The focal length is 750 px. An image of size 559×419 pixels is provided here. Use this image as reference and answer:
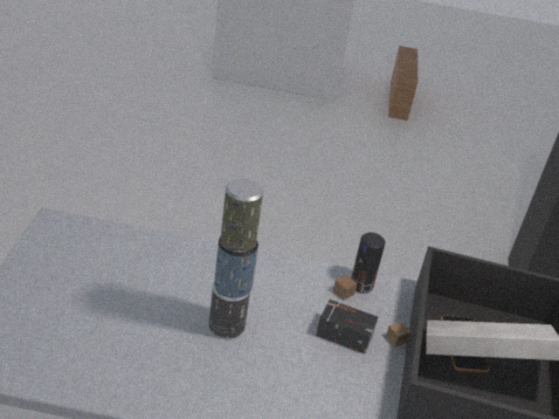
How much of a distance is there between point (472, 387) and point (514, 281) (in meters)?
0.267

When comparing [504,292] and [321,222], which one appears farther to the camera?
[321,222]

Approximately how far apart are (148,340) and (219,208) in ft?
6.030

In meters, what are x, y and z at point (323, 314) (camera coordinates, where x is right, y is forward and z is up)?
(0.088, 1.505, -0.210)

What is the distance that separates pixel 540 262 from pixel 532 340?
1.605 metres

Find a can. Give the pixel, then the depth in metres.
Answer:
[235,271], 1.382 metres

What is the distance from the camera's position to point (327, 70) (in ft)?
13.520

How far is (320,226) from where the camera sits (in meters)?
3.264

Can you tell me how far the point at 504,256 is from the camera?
3.261 metres

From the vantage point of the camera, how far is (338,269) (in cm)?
170.4

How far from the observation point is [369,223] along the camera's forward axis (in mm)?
3331

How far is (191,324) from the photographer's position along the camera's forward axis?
150.8 centimetres

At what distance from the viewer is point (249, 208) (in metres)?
1.300

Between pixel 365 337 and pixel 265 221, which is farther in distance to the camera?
pixel 265 221

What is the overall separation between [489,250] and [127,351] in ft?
7.256

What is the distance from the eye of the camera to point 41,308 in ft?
4.888

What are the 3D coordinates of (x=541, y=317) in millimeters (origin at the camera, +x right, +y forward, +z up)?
(570, 1638, -234)

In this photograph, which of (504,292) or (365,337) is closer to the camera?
(365,337)
